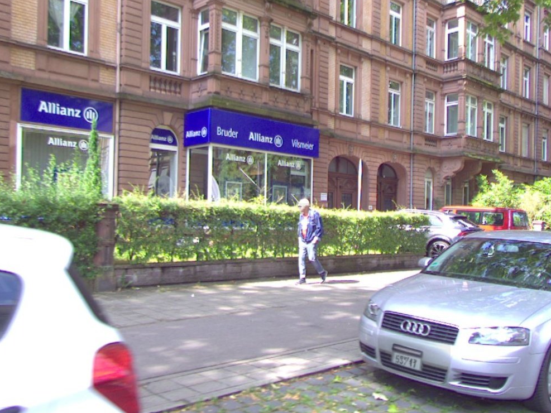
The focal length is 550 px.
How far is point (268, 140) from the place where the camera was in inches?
721

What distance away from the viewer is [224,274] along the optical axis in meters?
11.4

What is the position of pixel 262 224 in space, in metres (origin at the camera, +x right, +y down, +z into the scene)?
(-0.28, 0.37, 11.94)

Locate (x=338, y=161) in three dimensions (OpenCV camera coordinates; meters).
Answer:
(2.73, -1.87, 24.31)

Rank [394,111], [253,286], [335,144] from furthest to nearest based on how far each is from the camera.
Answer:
[394,111] → [335,144] → [253,286]

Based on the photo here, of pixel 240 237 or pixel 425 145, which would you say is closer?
pixel 240 237

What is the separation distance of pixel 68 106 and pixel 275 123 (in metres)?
6.56

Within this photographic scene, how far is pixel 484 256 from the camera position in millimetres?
6807

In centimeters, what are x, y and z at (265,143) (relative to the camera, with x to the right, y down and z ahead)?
(-32, -197, 1819)

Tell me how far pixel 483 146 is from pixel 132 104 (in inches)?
775

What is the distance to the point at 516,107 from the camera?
35.3m

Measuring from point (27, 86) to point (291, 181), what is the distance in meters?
9.75

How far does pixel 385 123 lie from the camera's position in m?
25.5

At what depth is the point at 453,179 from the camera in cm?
2996

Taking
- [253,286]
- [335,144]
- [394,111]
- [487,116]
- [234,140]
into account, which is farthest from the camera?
[487,116]

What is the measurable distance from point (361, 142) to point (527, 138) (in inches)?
713

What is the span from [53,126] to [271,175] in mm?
8126

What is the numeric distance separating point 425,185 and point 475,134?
4.33 meters

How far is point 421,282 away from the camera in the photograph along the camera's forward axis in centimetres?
526

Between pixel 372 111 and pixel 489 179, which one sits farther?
pixel 489 179

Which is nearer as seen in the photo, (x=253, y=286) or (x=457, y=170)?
(x=253, y=286)

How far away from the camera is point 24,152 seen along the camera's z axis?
15181 mm

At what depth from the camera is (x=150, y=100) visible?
656 inches
